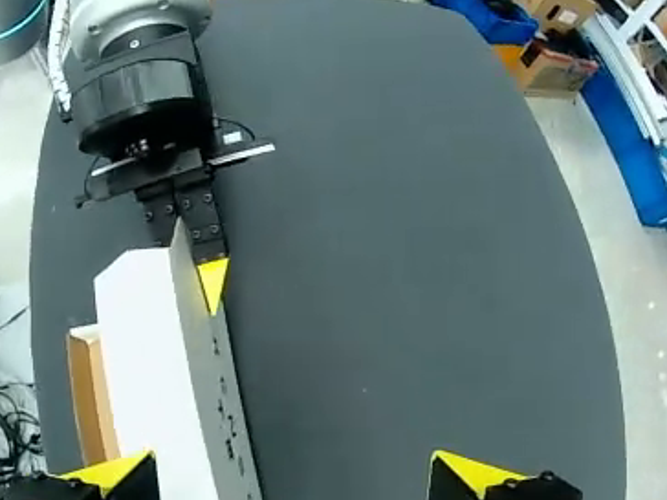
I want to know how far point (490, 250) is from the camera.
Answer: 0.429 m.
Camera-wise, point (226, 189) or point (453, 96), which is closer?
Answer: Point (226, 189).
Judging by depth only, is point (543, 52) nearer to the viewer than point (453, 167)? Return a boolean.
Answer: False
Along the viewing direction, how far away is point (541, 167)?
Answer: 0.504 m.
How far off is point (231, 72) from whoever took this picture?
Answer: 0.453 m.
